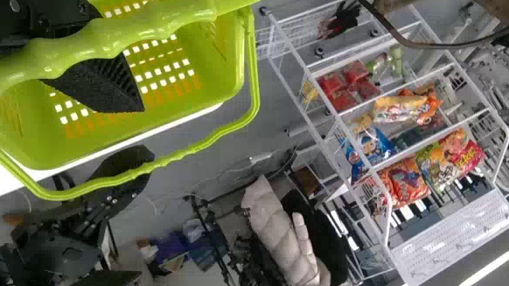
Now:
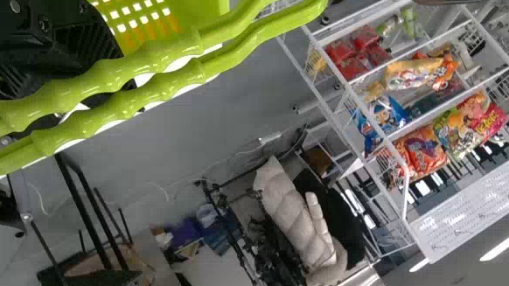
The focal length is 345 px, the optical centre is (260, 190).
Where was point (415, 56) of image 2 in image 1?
[402, 93]
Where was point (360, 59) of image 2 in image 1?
[350, 92]
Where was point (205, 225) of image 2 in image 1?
[191, 239]
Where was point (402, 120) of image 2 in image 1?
[388, 151]
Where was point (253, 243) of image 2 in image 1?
[238, 260]
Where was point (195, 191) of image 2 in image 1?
[183, 206]
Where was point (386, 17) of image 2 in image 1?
[376, 54]
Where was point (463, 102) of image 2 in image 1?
[444, 138]
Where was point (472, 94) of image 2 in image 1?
[453, 130]
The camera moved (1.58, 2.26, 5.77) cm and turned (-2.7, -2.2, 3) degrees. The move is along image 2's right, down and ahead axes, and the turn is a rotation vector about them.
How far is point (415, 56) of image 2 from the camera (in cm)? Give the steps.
Match in image 1: (402, 93)
Lens distortion: small
Without the rotation = (402, 93) rotated by (2.7, 2.2, -3) degrees = (414, 65)
Disparity in y = 65 − 56 = 9 px, too small to triangulate
Depth by eye ≈ 152.8 cm
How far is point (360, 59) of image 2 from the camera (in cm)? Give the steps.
Match in image 1: (350, 92)
Lens distortion: small
Without the rotation = (350, 92) rotated by (2.7, 2.2, -3) degrees = (360, 68)
Disparity in y = 68 − 59 = 9 px, too small to triangulate
Depth by eye ≈ 160.6 cm
